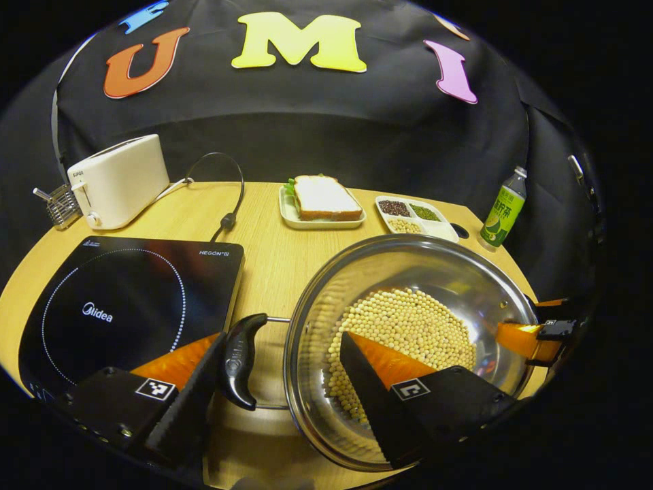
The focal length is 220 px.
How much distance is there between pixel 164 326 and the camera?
12.2 centimetres

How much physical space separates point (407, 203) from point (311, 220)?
8.31 inches

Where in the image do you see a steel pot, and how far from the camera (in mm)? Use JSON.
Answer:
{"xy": [400, 268], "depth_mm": 238}

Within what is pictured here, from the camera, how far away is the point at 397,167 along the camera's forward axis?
542 millimetres

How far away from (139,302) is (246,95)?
1.684ft

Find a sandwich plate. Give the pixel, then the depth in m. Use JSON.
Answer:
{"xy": [322, 200], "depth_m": 0.338}

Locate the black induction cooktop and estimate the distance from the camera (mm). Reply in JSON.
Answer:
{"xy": [128, 305], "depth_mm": 122}

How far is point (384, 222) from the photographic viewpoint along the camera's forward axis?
37.3 centimetres

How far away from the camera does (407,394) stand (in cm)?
6.9

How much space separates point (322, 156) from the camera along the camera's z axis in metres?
0.50

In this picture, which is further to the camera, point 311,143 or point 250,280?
point 311,143

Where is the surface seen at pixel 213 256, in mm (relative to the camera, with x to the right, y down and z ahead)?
(-110, 13, 191)

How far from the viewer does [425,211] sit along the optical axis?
0.41 metres

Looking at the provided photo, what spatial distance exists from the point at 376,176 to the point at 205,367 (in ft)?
1.91

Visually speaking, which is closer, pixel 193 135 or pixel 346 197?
pixel 346 197

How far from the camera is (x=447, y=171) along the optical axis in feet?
1.81

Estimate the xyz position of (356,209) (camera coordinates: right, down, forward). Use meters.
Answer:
(0.048, -0.063, 0.335)

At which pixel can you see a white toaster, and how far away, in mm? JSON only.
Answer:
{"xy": [118, 180], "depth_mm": 217}

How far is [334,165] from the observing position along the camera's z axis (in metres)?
0.52

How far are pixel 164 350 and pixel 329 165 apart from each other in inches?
20.98

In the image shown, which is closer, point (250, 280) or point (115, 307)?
point (115, 307)
